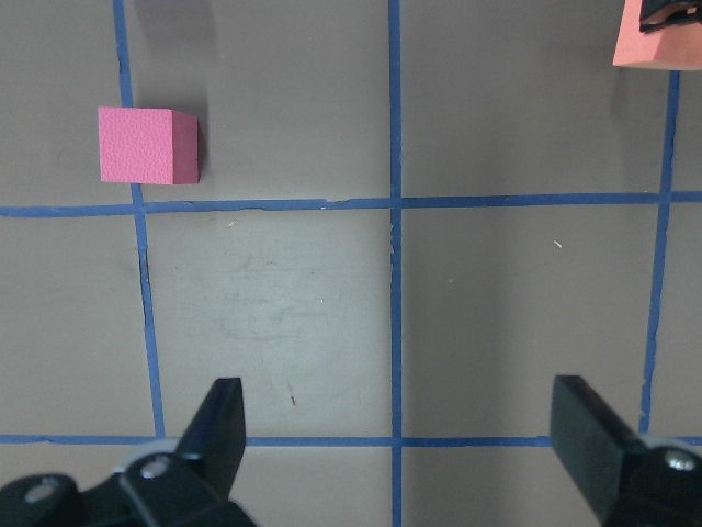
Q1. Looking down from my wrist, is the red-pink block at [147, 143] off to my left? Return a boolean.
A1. True

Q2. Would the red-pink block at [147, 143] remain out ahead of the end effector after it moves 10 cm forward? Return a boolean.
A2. True

